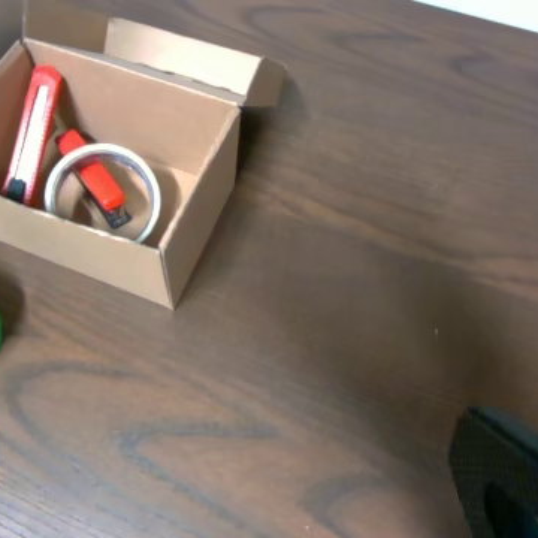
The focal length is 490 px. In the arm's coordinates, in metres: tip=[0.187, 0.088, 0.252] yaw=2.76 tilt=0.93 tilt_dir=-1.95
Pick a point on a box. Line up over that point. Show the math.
Box: pixel (160, 87)
Spot straight below the gripper: (218, 507)
Offset right in the image ~ -0.047 m
Offset up in the image ~ 0.289 m
Image right, in the arm's axes = (cos(yaw), sin(yaw)) = (cos(2.76), sin(2.76)) = (-0.928, 0.372)
Image up, in the arm's axes = (-sin(yaw), cos(yaw)) = (-0.372, -0.928)
Move = offset right * image right + offset up * image up = -0.047 * (-0.928, 0.372) + 0.289 * (-0.372, -0.928) = (-0.064, -0.286) m
Goal = tip + move = (0.187, 0.088) + (-0.064, -0.286) = (0.123, -0.198) m
Distance to move = sqrt((-0.064)**2 + (-0.286)**2) = 0.293 m
Already lined up (within 0.02 m)? 0.293 >= 0.02, so no
